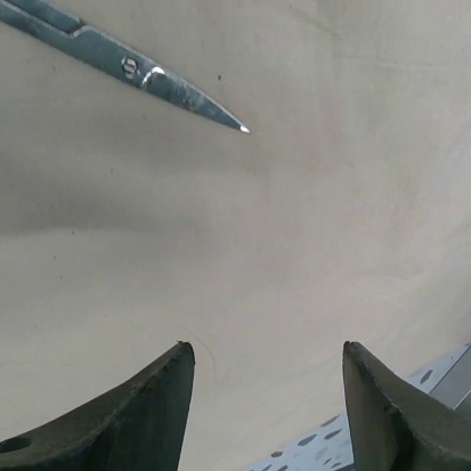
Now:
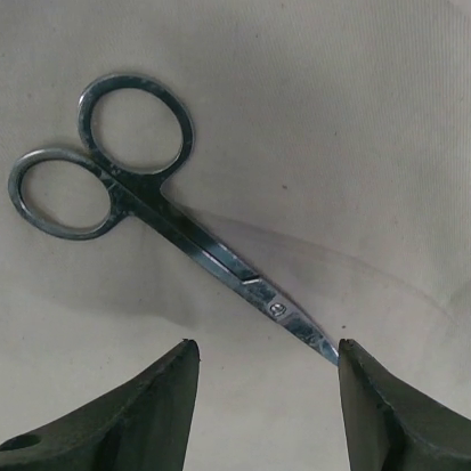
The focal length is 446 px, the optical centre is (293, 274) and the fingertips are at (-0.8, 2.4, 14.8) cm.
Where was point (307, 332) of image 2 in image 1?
[180, 93]
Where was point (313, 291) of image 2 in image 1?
[156, 32]
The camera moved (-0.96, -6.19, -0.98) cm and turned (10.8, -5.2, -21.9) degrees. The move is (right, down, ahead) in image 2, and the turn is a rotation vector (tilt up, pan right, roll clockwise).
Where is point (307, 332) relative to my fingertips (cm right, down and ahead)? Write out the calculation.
In image 1: (180, 93)
Lens distortion: small
Corrected for the turn = (180, 93) rotated by (-10.8, 5.2, 21.9) degrees = (281, 166)
Parallax in y = 166 - 332 = -166 px
Pixels from centre = 166 - 274 = -108 px
Depth = (focal length × move down - pixels from centre × move ahead) / parallax = (446 × (-6.19) - (-108) × (-0.98)) / (-166) = (-2760.74 - 105.84) / (-166) = -2866.58 / (-166) = 17.3 cm
Right of the camera = (x - centre x) × depth / focal length = (307 - 293) × 17.3 / 446 = 0.5 cm
Down from the camera = (y - centre y) × depth / focal length = (332 - 274) × 17.3 / 446 = 2.2 cm
Offset = (right, down, depth) - fingertips = (0.5, 2.2, 17.3) - (-0.8, 2.4, 14.8) = (1.3, -0.2, 2.5) cm
Between the fingers? no
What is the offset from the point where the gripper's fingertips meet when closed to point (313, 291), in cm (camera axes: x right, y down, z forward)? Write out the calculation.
In image 1: (156, 32)
Lens distortion: small
Corrected for the turn = (156, 32) rotated by (-10.8, 5.2, 21.9) degrees = (283, 110)
Parallax in y = 110 - 291 = -181 px
Pixels from centre = 110 - 274 = -164 px
Depth = (focal length × move down - pixels from centre × move ahead) / parallax = (446 × (-6.19) - (-164) × (-0.98)) / (-181) = (-2760.74 - 160.72) / (-181) = -2921.46 / (-181) = 16.1 cm
Right of the camera = (x - centre x) × depth / focal length = (313 - 293) × 16.1 / 446 = 0.7 cm
Down from the camera = (y - centre y) × depth / focal length = (291 - 274) × 16.1 / 446 = 0.6 cm
Offset = (right, down, depth) - fingertips = (0.7, 0.6, 16.1) - (-0.8, 2.4, 14.8) = (1.5, -1.8, 1.3) cm
Between the fingers? no
